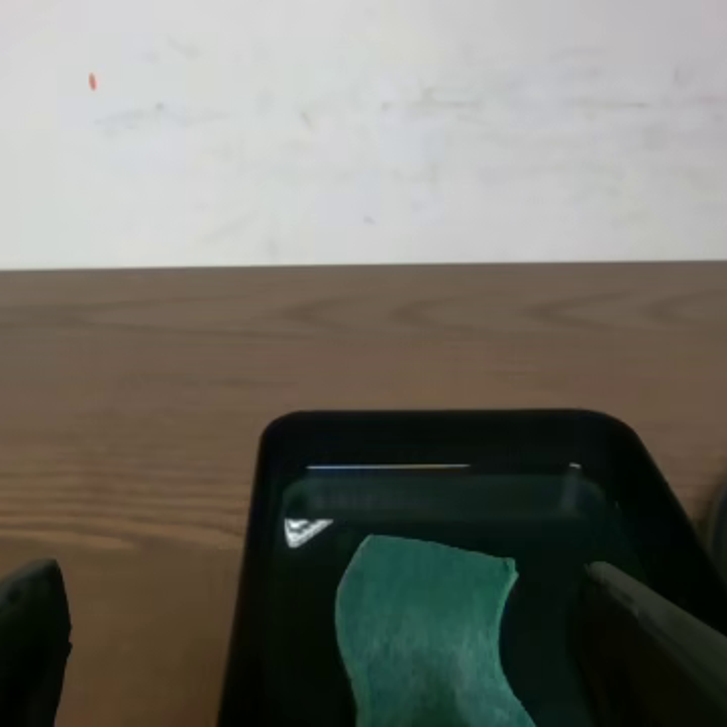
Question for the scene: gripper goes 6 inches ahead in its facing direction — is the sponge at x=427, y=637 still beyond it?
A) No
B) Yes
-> A)
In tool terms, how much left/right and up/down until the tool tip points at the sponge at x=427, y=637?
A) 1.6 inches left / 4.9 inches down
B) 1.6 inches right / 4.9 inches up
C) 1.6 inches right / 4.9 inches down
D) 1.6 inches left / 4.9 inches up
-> C)
